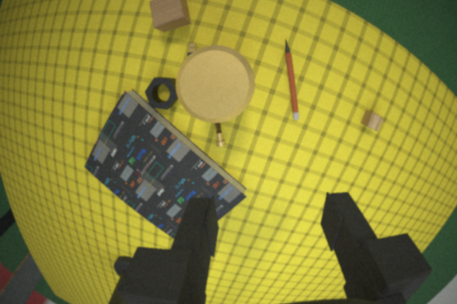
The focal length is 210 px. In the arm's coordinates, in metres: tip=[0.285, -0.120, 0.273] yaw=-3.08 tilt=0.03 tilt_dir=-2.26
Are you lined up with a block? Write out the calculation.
Block: at (371, 120)
Spot straight below the gripper: (255, 129)
Gap right in the picture: about 0.159 m
Gap up in the picture: about 0.020 m
Picture right, in the arm's axes = (cos(yaw), sin(yaw)) = (cos(-3.08), sin(-3.08)) = (-0.998, -0.062)
Picture up, in the arm's axes = (-sin(yaw), cos(yaw)) = (0.062, -0.998)
Move = gap right * picture right + gap up * picture up = 0.159 * (-0.998, -0.062) + 0.020 * (0.062, -0.998) = (-0.157, -0.030) m
Goal = tip + move = (0.285, -0.120) + (-0.157, -0.030) = (0.128, -0.150) m
Length of the move = sqrt((-0.157)^2 + (-0.030)^2) = 0.160 m
Lined up (within 0.02 m)? 0.160 >= 0.02, so no
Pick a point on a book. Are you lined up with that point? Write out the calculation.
Book: at (157, 165)
Spot straight below the gripper: (255, 129)
Gap right in the picture: about -0.134 m
Gap up in the picture: about -0.036 m
Picture right, in the arm's axes = (cos(yaw), sin(yaw)) = (cos(-3.08), sin(-3.08)) = (-0.998, -0.062)
Picture up, in the arm's axes = (-sin(yaw), cos(yaw)) = (0.062, -0.998)
Move = gap right * picture right + gap up * picture up = -0.134 * (-0.998, -0.062) + (-0.036) * (0.062, -0.998) = (0.132, 0.044) m
Goal = tip + move = (0.285, -0.120) + (0.132, 0.044) = (0.417, -0.076) m
Length of the move = sqrt(0.132^2 + 0.044^2) = 0.139 m
Lined up (within 0.02 m)? 0.139 >= 0.02, so no
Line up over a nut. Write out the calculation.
Nut: at (154, 95)
Spot straight below the gripper: (255, 129)
Gap right in the picture: about -0.127 m
Gap up in the picture: about 0.057 m
Picture right, in the arm's axes = (cos(yaw), sin(yaw)) = (cos(-3.08), sin(-3.08)) = (-0.998, -0.062)
Picture up, in the arm's axes = (-sin(yaw), cos(yaw)) = (0.062, -0.998)
Move = gap right * picture right + gap up * picture up = -0.127 * (-0.998, -0.062) + 0.057 * (0.062, -0.998) = (0.130, -0.049) m
Goal = tip + move = (0.285, -0.120) + (0.130, -0.049) = (0.415, -0.169) m
Length of the move = sqrt(0.130^2 + (-0.049)^2) = 0.139 m
Already lined up (within 0.02 m)? 0.139 >= 0.02, so no
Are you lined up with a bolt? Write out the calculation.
Bolt: at (219, 135)
Spot straight below the gripper: (255, 129)
Gap right in the picture: about -0.046 m
Gap up in the picture: about -0.004 m
Picture right, in the arm's axes = (cos(yaw), sin(yaw)) = (cos(-3.08), sin(-3.08)) = (-0.998, -0.062)
Picture up, in the arm's axes = (-sin(yaw), cos(yaw)) = (0.062, -0.998)
Move = gap right * picture right + gap up * picture up = -0.046 * (-0.998, -0.062) + (-0.004) * (0.062, -0.998) = (0.046, 0.007) m
Goal = tip + move = (0.285, -0.120) + (0.046, 0.007) = (0.331, -0.113) m
Length of the move = sqrt(0.046^2 + 0.007^2) = 0.047 m
Lined up (within 0.02 m)? 0.047 >= 0.02, so no
